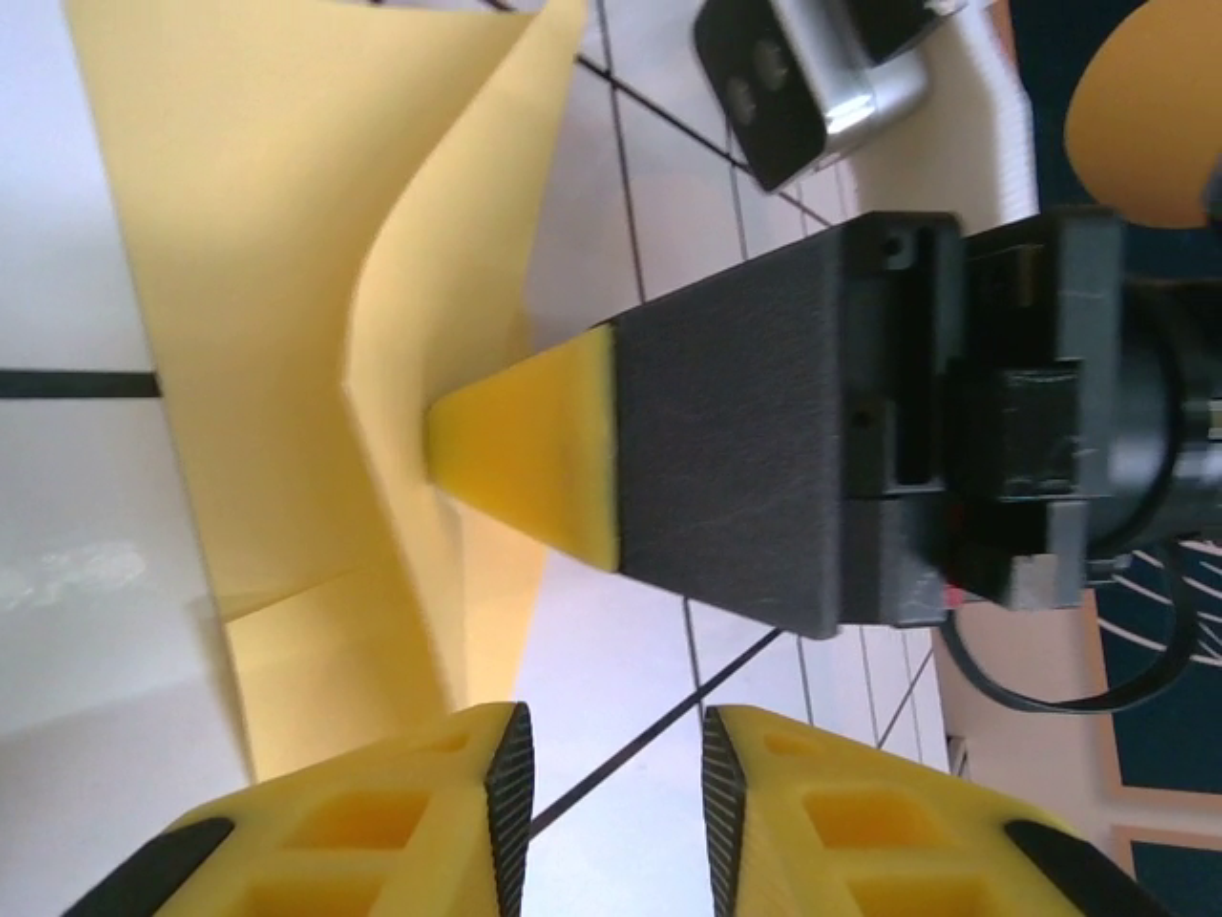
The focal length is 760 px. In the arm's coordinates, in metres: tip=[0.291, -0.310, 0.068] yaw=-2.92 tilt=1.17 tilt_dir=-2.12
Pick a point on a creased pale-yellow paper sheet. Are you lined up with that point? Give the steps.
Creased pale-yellow paper sheet: pixel (329, 167)
Going straight down, the gripper lands at: (304, 718)
Error right in the picture ≈ -0.008 m (as if seen from straight overhead; perspective puts the point's pixel right of the landing spot)
Error up in the picture ≈ 0.100 m
Picture right, in the arm's axes = (cos(yaw), sin(yaw)) = (cos(-2.92), sin(-2.92)) = (-0.976, -0.220)
Picture up, in the arm's axes = (-sin(yaw), cos(yaw)) = (0.220, -0.976)
Move = error right × picture right + error up × picture up = -0.008 × (-0.976, -0.220) + 0.100 × (0.220, -0.976) = (0.030, -0.096) m
Goal = tip + move = (0.291, -0.310) + (0.030, -0.096) = (0.321, -0.406) m
Length of the move = √(0.030² + (-0.096)²) = 0.101 m
Lined up (within 0.02 m)? 0.101 ≥ 0.02, so no
